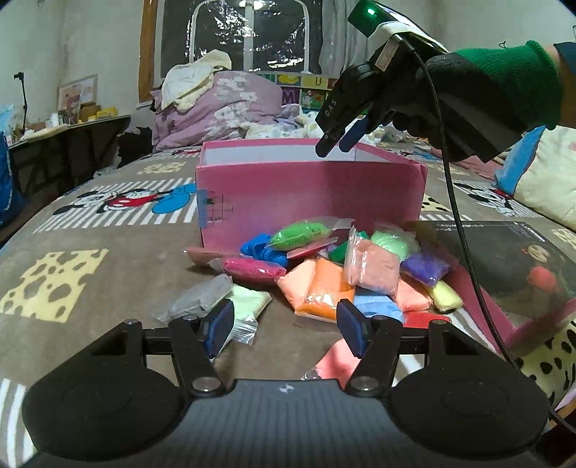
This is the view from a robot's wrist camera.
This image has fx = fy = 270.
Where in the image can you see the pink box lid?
(x=511, y=274)

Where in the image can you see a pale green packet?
(x=248, y=302)

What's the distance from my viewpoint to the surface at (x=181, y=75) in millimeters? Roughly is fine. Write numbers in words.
one thousand one hundred fifty-nine millimetres

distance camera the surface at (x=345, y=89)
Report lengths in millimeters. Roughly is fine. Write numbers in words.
two hundred nine millimetres

